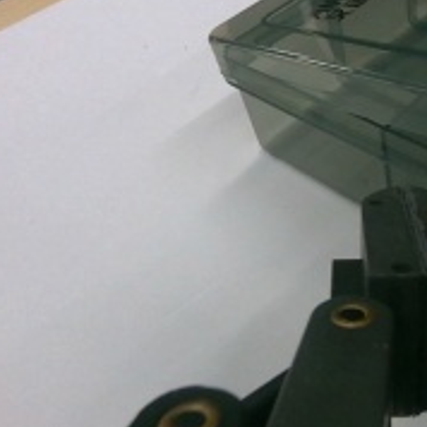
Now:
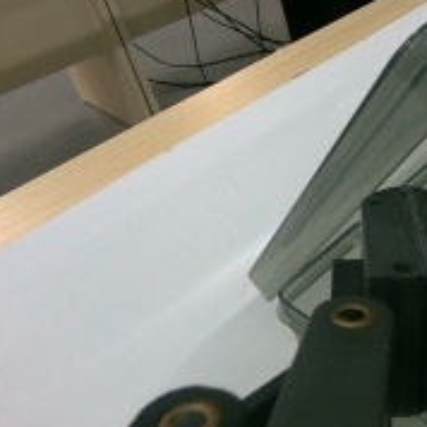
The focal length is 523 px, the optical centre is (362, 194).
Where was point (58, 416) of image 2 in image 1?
out of view
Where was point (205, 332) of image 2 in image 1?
[154, 123]
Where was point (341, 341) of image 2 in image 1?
on the gripper
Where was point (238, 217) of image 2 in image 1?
[192, 24]
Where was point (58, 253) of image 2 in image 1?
out of view
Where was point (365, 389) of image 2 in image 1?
on the gripper
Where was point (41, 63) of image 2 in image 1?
out of view
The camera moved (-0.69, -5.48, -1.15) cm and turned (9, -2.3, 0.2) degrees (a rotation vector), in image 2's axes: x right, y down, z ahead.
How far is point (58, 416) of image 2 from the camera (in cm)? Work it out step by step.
Same point in image 1: out of view, so can't triangulate
Depth ≈ 20.2 cm
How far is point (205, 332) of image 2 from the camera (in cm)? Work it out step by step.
Same point in image 1: (154, 123)
Lens distortion: small
With the camera's turn undone = (154, 123) rotated by (-9, 2.3, -0.2) degrees = (180, 207)
Shift in y = 207 − 332 = -125 px
Pixels from centre = 207 − 194 = 13 px
Depth = (focal length × move down − pixels from centre × move ahead) ÷ shift = (523 × (-5.48) − 13 × (-1.15)) ÷ (-125) = (-2866.04 − (-14.95)) ÷ (-125) = -2851.09 ÷ (-125) = 22.8 cm
